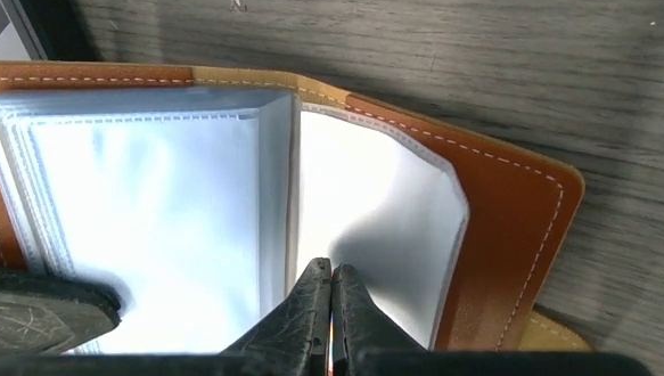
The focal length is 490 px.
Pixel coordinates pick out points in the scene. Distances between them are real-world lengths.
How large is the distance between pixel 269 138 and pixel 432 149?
0.133ft

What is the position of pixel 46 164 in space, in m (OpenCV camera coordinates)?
(-0.069, -0.006, 0.121)

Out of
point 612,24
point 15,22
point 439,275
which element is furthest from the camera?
point 15,22

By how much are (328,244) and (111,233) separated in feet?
0.193

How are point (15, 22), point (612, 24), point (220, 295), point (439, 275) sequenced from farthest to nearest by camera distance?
point (15, 22)
point (220, 295)
point (439, 275)
point (612, 24)

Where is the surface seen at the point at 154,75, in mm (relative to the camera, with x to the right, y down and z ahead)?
(-45, -28, 126)

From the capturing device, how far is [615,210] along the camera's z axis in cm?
10.4

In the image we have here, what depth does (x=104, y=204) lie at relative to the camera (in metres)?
0.127

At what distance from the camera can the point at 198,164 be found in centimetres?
12.3

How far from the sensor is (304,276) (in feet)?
0.411

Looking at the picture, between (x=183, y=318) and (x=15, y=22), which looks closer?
(x=183, y=318)

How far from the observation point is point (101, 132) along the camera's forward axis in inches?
4.61

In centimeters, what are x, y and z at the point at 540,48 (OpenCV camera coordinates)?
(4.3, -2.9, 10.2)

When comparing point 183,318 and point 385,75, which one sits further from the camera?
point 183,318

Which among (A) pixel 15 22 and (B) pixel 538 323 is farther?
(A) pixel 15 22

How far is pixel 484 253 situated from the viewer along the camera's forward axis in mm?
120

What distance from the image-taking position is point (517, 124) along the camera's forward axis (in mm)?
110

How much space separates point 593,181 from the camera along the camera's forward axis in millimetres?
105

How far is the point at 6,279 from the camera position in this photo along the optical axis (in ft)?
0.425

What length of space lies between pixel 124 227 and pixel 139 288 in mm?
21

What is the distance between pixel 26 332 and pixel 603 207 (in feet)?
0.498

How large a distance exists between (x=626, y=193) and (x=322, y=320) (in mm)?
69
